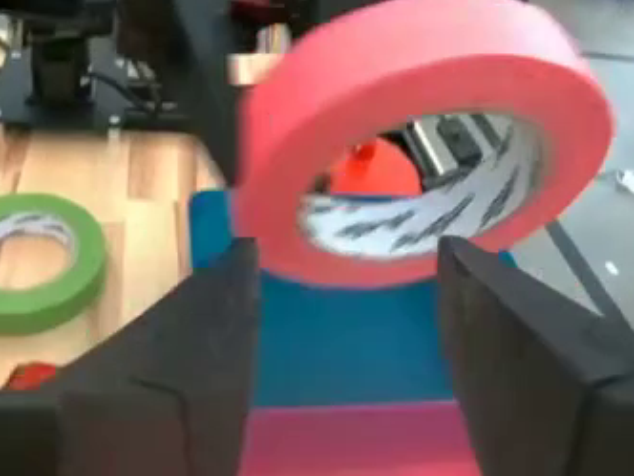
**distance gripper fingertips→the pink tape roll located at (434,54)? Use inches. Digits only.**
2.6

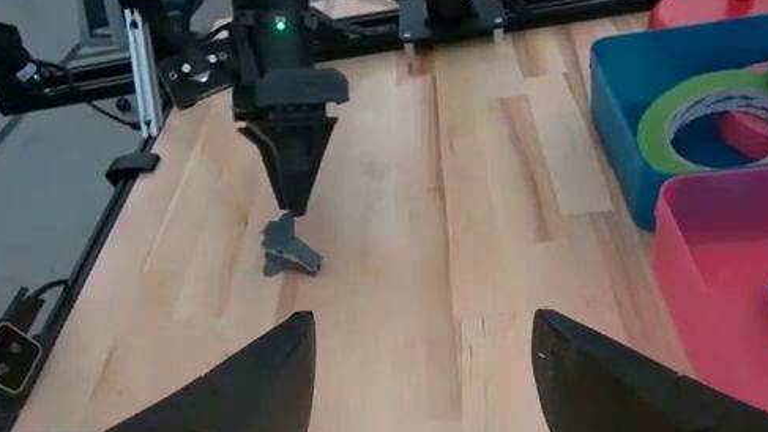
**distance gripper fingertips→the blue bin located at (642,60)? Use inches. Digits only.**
17.7

